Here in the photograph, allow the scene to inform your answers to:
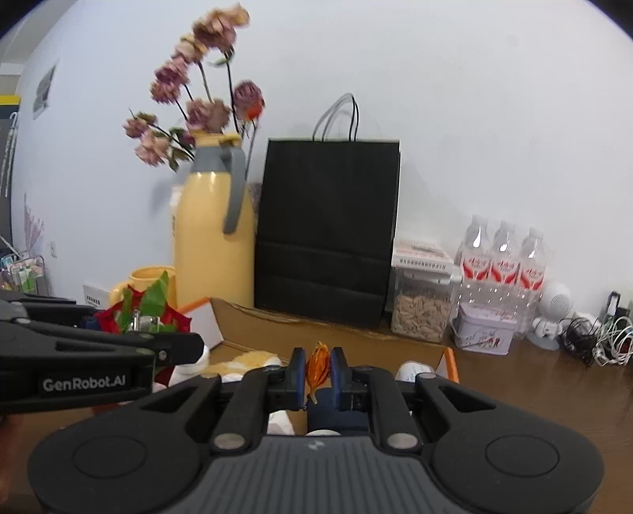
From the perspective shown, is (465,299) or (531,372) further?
(465,299)

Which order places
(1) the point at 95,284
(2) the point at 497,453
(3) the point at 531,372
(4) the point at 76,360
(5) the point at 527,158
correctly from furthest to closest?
1. (1) the point at 95,284
2. (5) the point at 527,158
3. (3) the point at 531,372
4. (4) the point at 76,360
5. (2) the point at 497,453

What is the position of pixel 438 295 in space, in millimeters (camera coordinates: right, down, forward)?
(199, 15, 453)

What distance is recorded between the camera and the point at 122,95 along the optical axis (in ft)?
2.308

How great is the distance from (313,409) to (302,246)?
12.97 inches

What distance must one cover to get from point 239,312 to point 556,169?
2.179 feet

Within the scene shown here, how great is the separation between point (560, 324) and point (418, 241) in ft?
1.205

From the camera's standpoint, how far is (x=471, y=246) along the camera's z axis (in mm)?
511

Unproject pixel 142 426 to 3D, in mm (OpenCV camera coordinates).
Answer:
(-41, 33, 54)

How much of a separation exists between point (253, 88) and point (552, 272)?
0.683 meters

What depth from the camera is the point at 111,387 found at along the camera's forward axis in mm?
80

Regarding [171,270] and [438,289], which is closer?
[438,289]

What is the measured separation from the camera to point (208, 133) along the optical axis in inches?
17.17

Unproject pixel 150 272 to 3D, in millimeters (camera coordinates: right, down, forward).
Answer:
(-320, -25, 499)

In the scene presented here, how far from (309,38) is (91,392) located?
74.9 cm

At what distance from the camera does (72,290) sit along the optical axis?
1.063 meters

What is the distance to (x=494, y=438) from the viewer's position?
50mm

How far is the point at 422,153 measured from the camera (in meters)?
0.515

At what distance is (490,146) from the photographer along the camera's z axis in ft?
1.523

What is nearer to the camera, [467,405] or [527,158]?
[467,405]

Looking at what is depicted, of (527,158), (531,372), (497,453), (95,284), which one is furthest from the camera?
(95,284)

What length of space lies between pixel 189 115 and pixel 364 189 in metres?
0.333

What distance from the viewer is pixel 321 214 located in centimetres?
50.7
